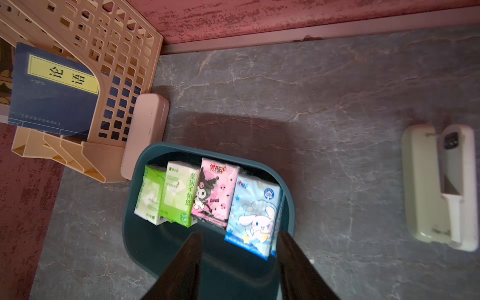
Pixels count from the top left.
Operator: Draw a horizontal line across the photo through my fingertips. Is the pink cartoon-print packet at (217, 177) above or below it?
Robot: In the photo, the pink cartoon-print packet at (217, 177) is above the fingertips.
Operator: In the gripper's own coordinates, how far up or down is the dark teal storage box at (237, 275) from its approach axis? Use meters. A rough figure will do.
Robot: Shift 0.17 m down.
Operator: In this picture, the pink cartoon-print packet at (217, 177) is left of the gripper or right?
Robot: Pretty sure it's left.
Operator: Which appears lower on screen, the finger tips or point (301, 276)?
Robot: Point (301, 276) is lower in the picture.
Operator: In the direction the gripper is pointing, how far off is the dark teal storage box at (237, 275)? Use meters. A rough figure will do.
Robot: Looks like 0.07 m.
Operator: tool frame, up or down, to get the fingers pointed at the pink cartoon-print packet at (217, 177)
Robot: It's down.
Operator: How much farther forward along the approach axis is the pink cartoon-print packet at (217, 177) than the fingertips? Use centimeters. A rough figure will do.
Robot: 11 cm more.
